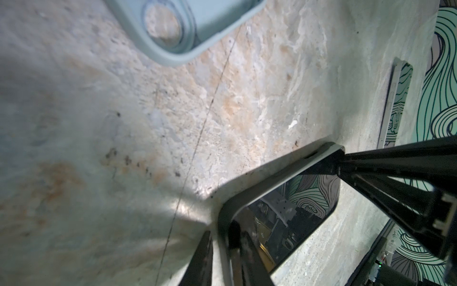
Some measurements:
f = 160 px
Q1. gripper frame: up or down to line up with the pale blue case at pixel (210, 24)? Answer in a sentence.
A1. Go up.

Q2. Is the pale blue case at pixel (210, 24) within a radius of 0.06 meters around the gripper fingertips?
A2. no

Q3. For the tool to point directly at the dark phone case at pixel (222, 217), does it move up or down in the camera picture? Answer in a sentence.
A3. The answer is up.

